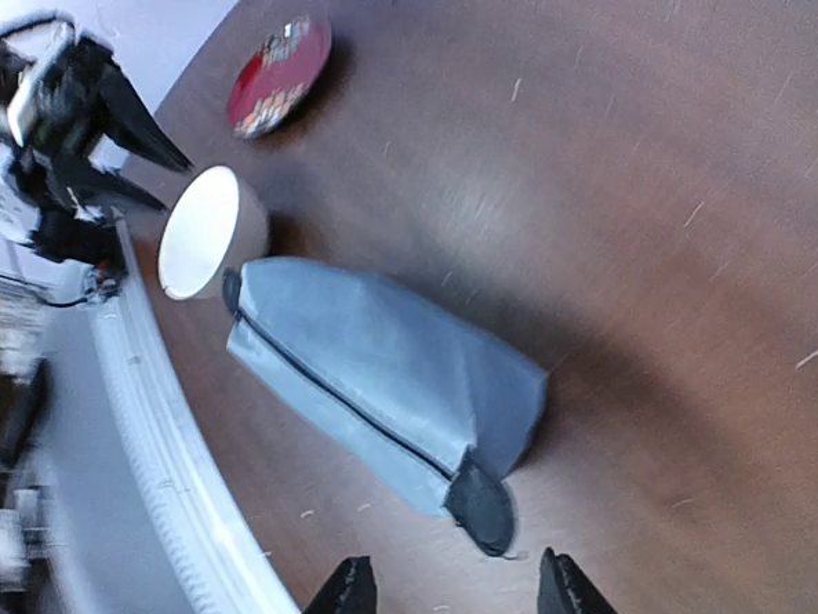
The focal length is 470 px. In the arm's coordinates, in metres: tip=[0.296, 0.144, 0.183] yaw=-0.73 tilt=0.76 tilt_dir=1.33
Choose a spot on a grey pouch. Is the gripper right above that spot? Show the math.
Grey pouch: pixel (431, 399)
Going straight down, the gripper lands at: (583, 491)
Gap right in the image ≈ -0.043 m
Gap up in the image ≈ 0.048 m
Image right, in the arm's axes = (cos(yaw), sin(yaw)) = (cos(-0.73), sin(-0.73)) = (0.745, -0.667)
Image up, in the arm's axes = (-sin(yaw), cos(yaw)) = (0.667, 0.745)
Move = gap right × image right + gap up × image up = -0.043 × (0.745, -0.667) + 0.048 × (0.667, 0.745) = (0.000, 0.064) m
Goal = tip + move = (0.296, 0.144) + (0.000, 0.064) = (0.296, 0.208) m
Length of the move = √(0.000² + 0.064²) = 0.064 m
Lined up (within 0.02 m)? 0.064 ≥ 0.02, so no
